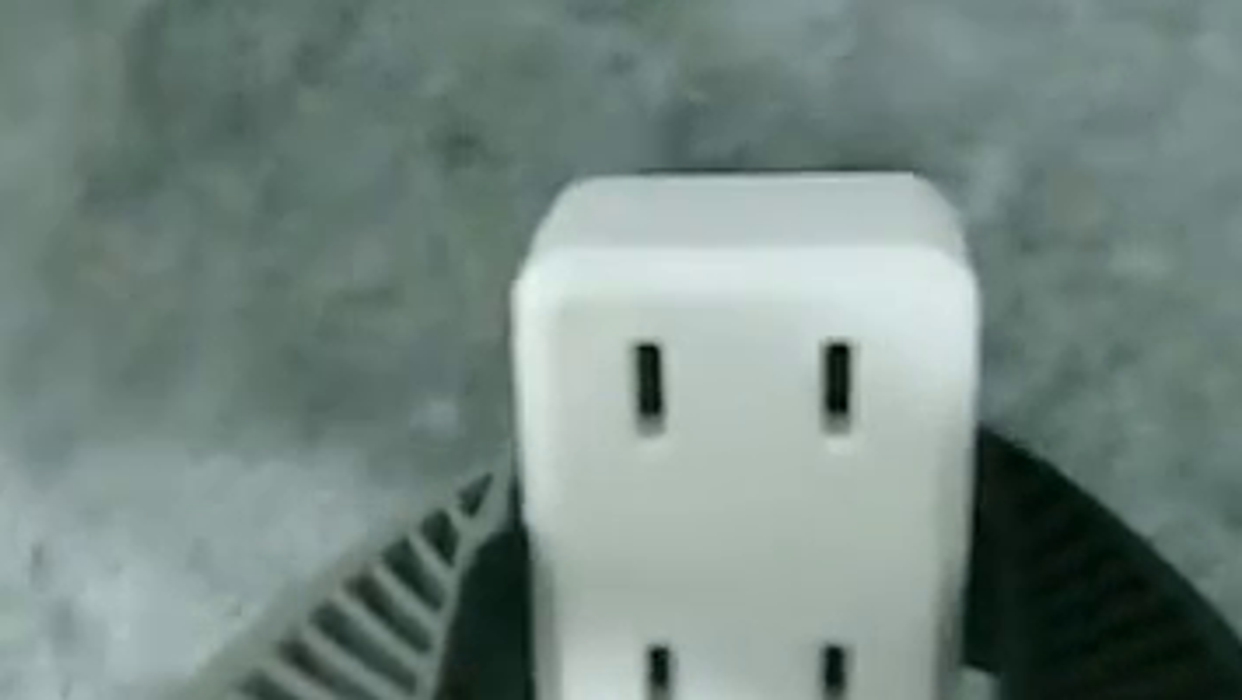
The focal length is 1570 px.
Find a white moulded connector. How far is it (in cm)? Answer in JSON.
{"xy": [739, 348], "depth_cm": 10.0}
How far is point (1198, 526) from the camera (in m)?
0.124
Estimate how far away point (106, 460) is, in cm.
13.0
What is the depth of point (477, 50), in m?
0.118
